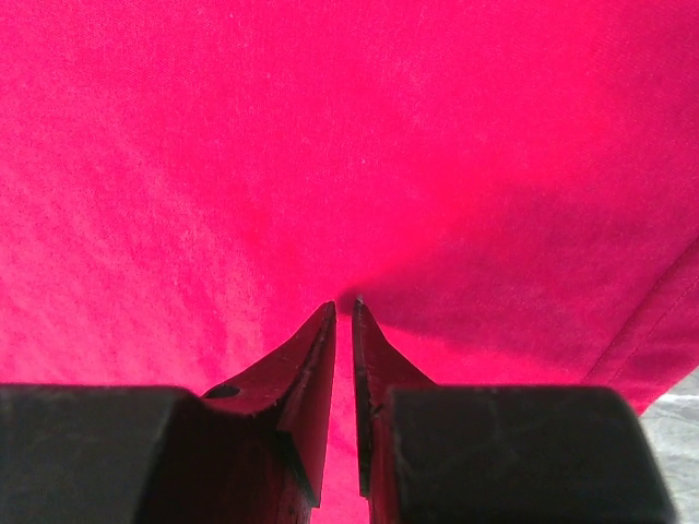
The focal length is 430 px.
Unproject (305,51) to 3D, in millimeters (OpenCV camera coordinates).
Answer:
(-14, -53, 110)

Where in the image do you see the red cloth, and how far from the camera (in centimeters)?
[328,132], 12.0 centimeters

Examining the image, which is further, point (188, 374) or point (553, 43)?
point (188, 374)

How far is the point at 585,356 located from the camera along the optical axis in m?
0.140

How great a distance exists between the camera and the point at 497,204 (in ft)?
0.391

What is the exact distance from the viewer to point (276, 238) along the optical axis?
147mm

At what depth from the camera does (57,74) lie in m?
0.132

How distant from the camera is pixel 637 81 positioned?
0.311 ft

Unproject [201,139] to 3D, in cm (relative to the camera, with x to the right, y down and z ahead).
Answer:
(-4.8, -3.7, 13.2)

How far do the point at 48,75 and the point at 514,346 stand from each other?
17.4cm

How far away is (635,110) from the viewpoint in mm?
98

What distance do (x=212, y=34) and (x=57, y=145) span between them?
78 mm

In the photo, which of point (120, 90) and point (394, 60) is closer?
point (394, 60)

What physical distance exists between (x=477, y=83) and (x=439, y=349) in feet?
0.301

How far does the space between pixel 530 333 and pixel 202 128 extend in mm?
123

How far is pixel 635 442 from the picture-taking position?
0.031 meters

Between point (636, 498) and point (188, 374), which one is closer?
point (636, 498)

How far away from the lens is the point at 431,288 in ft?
0.464
